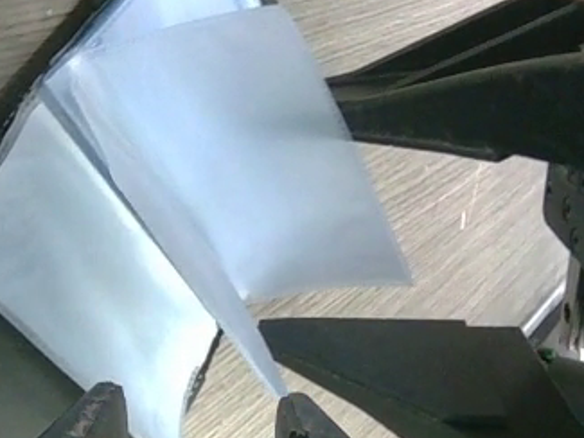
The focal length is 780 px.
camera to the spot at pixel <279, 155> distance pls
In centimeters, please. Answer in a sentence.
The spot at pixel <279, 155> lies at roughly 19.3 cm from the camera.

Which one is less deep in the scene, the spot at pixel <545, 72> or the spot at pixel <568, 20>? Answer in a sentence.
Depth-wise, of the spot at pixel <545, 72> and the spot at pixel <568, 20>, the nearer is the spot at pixel <545, 72>.

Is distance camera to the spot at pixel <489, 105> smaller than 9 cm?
No

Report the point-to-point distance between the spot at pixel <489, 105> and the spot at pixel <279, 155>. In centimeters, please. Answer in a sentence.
The vector from the spot at pixel <489, 105> to the spot at pixel <279, 155> has a length of 5.6 cm.

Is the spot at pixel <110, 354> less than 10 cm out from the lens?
No

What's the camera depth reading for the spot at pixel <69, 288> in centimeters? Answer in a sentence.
The spot at pixel <69, 288> lies at roughly 19.0 cm from the camera.

